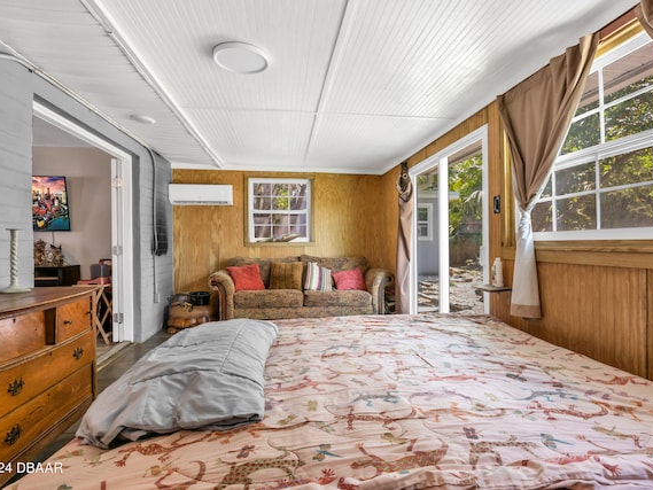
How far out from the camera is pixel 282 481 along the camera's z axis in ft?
2.54

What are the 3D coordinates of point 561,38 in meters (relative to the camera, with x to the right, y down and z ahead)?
(1.41, -1.23, 1.99)

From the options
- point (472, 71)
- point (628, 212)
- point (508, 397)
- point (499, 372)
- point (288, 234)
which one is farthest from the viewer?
point (288, 234)

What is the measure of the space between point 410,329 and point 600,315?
1.01m

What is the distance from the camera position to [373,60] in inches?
90.5

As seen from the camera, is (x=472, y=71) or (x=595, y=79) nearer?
(x=595, y=79)

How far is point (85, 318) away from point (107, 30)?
5.72ft

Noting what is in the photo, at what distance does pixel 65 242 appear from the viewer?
5.13 meters

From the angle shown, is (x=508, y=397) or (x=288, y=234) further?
(x=288, y=234)

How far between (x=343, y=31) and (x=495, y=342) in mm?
1950

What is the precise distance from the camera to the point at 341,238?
577 centimetres

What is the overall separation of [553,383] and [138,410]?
1438mm

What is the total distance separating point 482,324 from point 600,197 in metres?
1.01

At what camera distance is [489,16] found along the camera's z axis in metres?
1.83

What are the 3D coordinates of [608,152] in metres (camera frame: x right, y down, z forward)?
(1.55, -0.51, 1.82)

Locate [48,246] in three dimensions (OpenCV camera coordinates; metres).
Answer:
(-3.98, 0.02, 5.06)

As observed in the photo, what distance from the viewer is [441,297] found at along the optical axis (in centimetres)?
393

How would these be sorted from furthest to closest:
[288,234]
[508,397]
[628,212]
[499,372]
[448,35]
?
[288,234] > [448,35] > [628,212] > [499,372] > [508,397]

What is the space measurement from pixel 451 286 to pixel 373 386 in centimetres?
340

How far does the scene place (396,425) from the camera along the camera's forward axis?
1.00 m

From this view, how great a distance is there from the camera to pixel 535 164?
6.98 ft

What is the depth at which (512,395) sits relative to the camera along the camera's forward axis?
47.1 inches

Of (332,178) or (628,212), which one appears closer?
(628,212)
